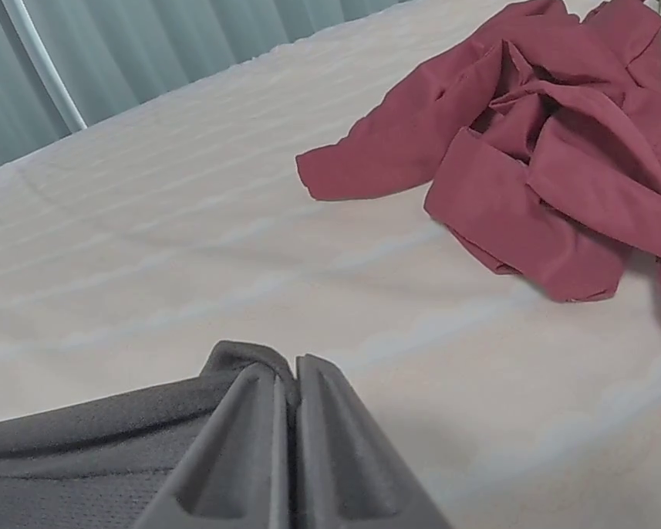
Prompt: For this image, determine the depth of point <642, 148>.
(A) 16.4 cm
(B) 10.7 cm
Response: A

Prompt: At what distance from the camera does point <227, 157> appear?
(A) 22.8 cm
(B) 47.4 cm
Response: B

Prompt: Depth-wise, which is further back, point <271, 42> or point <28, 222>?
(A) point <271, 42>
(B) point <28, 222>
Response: A

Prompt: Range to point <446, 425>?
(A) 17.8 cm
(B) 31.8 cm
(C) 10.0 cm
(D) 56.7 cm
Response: A

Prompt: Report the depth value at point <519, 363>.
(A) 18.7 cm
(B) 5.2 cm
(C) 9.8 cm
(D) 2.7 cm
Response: A

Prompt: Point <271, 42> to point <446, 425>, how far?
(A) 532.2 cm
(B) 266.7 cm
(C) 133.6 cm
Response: C

